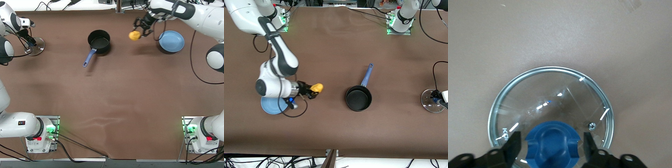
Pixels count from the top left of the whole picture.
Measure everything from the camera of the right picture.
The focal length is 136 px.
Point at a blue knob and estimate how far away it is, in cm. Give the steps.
Pixel: (551, 145)
Edge pixels: (527, 144), (577, 144)
Span in the image = 577 − 527 = 50 px
Actual span ≈ 5.5 cm
Distance = focal length × actual span / span in the image = 136 × 5.5 / 50 = 15.0 cm
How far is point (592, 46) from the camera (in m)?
0.18
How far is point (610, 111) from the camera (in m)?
0.19
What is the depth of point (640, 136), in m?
0.20
